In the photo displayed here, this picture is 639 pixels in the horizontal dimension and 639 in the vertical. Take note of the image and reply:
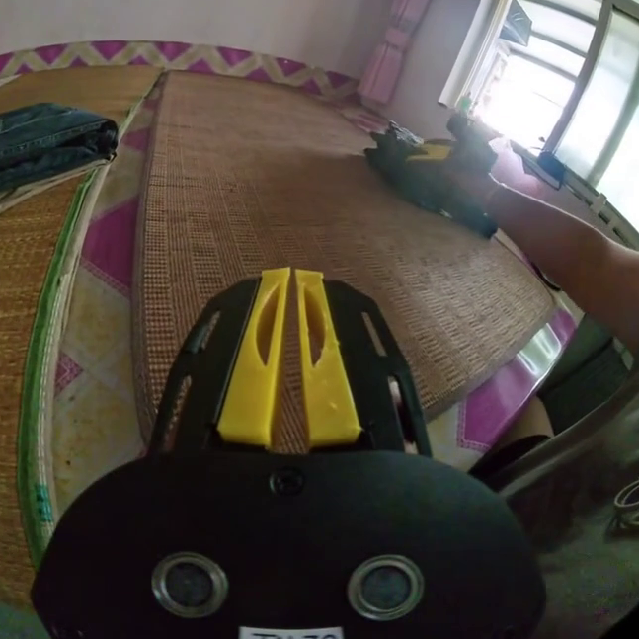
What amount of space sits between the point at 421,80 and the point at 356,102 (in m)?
0.549

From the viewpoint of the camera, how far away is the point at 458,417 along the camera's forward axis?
0.314 metres

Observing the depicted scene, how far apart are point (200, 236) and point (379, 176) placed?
569 mm

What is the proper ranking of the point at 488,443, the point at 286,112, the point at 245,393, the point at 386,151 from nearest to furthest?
the point at 245,393 → the point at 488,443 → the point at 386,151 → the point at 286,112

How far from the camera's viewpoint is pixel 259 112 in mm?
800

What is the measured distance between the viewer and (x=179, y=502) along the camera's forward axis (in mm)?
46

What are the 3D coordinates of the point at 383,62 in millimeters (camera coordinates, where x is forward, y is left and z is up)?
(1283, -465, 1615)

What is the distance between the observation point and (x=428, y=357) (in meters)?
0.348

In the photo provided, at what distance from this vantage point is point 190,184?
0.394 m

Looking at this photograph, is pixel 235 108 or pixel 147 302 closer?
pixel 147 302

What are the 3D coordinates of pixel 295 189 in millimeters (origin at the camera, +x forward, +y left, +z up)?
(496, 44, 248)

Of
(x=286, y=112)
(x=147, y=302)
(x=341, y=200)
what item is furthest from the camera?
(x=286, y=112)

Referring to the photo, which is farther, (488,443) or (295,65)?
(295,65)

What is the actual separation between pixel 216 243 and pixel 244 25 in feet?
5.868

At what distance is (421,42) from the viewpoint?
113.5 centimetres

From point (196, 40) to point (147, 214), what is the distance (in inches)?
65.32

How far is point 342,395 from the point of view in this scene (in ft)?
0.249

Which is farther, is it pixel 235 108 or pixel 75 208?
pixel 235 108

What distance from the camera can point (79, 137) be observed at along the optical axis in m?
0.264

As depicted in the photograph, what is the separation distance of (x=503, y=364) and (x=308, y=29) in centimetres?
209.5

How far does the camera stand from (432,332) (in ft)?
1.248

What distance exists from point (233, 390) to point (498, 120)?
6.306 feet

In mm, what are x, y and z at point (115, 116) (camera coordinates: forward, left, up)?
(459, 521, 496)
